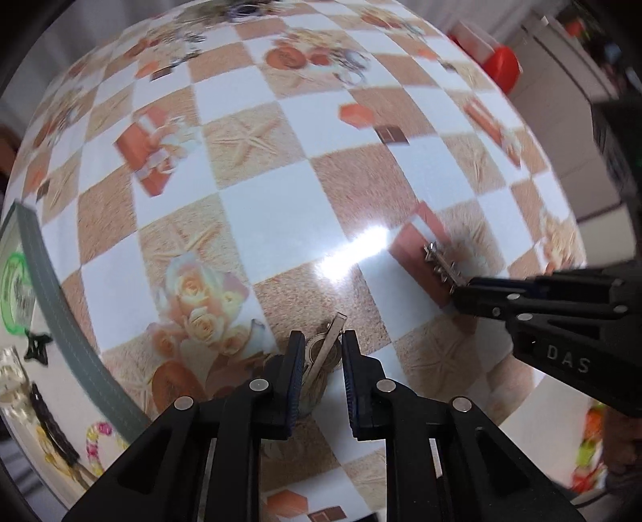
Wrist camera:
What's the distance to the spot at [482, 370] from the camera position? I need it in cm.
approx. 15.6 cm
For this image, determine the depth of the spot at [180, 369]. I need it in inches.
approx. 4.9 in
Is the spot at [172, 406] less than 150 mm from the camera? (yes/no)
yes
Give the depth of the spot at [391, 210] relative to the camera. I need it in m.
approx. 0.162 m
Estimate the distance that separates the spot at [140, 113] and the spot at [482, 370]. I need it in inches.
approx. 14.5 in
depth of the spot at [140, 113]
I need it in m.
approx. 0.143 m
